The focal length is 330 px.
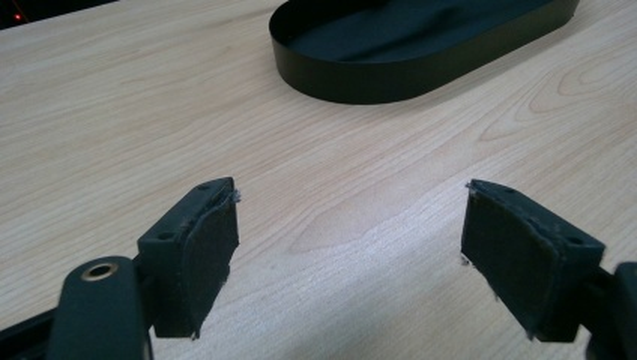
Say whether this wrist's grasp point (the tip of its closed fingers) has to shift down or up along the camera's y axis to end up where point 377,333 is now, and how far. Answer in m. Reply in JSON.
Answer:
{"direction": "down", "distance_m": 0.052}

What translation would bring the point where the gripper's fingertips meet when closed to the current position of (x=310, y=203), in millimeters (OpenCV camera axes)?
(-14, 5, 58)

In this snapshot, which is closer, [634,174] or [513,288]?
[513,288]

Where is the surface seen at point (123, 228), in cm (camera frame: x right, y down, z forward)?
(-10.2, 2.5, 17.0)

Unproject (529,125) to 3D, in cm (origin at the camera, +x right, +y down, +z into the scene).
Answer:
(12.8, -3.4, 19.7)

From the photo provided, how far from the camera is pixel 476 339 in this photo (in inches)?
4.80

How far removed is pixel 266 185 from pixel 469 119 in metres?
0.133

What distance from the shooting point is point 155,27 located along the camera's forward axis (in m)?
0.348

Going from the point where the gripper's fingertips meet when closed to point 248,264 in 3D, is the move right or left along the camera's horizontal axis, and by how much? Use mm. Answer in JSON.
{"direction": "left", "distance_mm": 42}

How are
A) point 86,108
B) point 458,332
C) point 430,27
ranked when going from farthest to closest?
point 430,27 → point 86,108 → point 458,332

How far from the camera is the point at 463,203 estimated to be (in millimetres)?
163

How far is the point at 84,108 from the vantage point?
251 mm

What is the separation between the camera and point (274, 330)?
13.0cm

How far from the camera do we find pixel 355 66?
20.6 cm

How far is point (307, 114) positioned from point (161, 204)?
4.23 inches

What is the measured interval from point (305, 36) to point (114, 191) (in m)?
0.204

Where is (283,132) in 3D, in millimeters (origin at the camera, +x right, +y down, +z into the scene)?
(-23, -31, 212)

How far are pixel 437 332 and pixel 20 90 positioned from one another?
14.34 inches

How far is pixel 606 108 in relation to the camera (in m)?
0.201

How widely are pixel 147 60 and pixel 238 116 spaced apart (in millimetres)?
138

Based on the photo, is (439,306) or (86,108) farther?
(86,108)

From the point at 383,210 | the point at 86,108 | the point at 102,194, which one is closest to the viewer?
the point at 383,210

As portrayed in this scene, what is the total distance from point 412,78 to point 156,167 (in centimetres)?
17.2

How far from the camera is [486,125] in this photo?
0.201 m

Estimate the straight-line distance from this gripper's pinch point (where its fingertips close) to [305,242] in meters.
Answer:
0.050

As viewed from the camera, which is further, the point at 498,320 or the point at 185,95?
the point at 185,95

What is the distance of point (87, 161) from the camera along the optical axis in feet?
0.683
